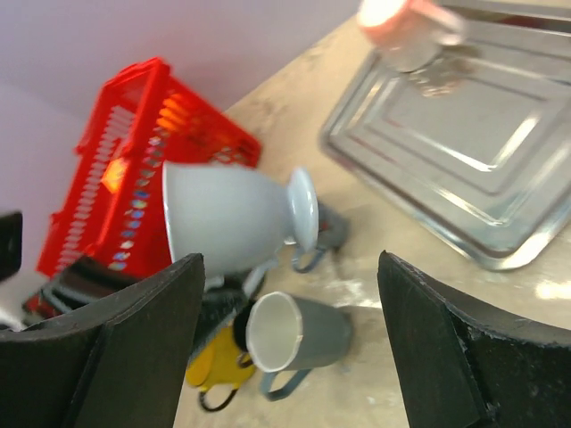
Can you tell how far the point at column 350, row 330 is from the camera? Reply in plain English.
The estimated depth of the point at column 350, row 330 from the camera is 43.5 cm.
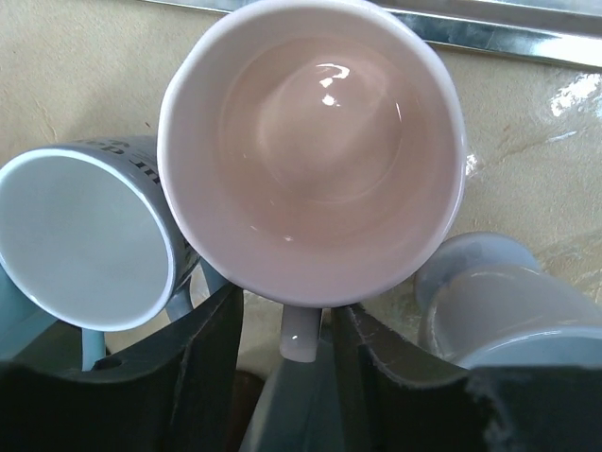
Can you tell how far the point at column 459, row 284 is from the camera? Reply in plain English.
The estimated depth of the point at column 459, row 284 from the camera is 15.9 cm.
